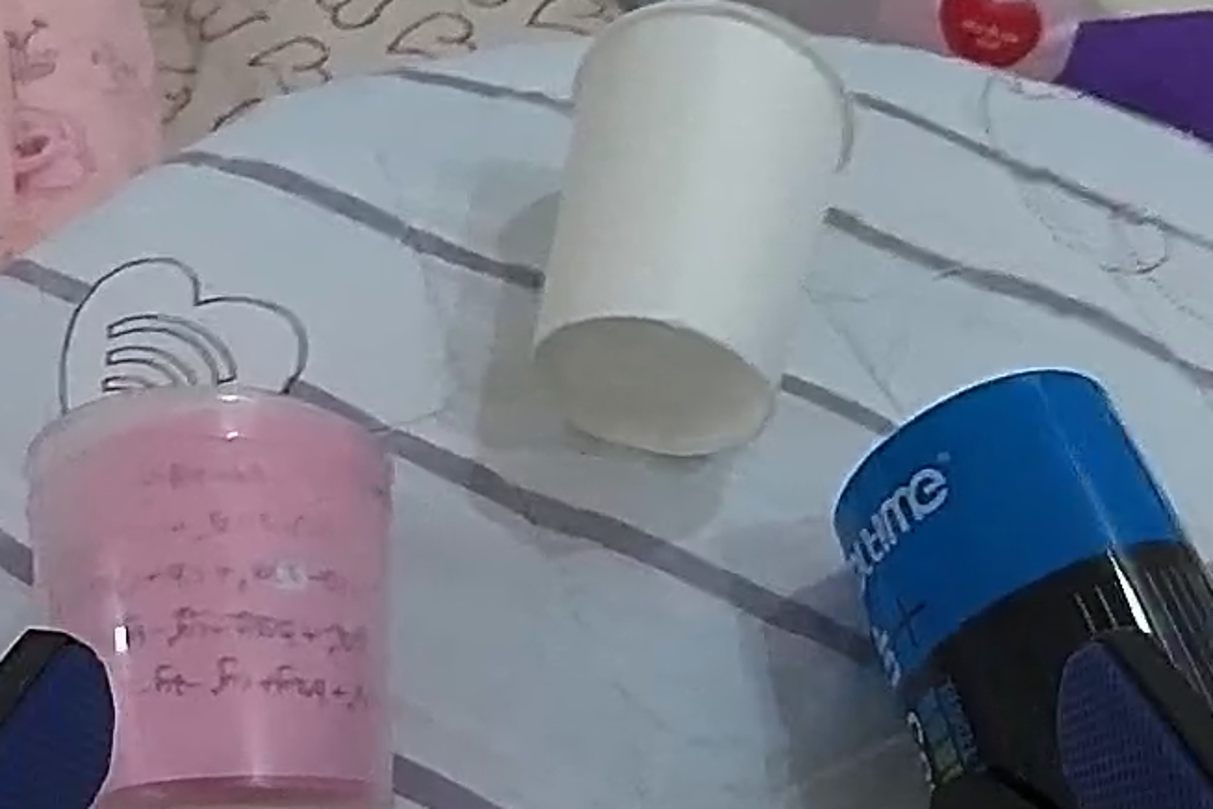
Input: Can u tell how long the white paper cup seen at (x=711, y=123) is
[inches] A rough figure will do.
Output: 4in
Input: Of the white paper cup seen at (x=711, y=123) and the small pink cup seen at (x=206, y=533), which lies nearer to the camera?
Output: the small pink cup
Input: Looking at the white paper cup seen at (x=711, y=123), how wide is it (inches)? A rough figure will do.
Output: 2in
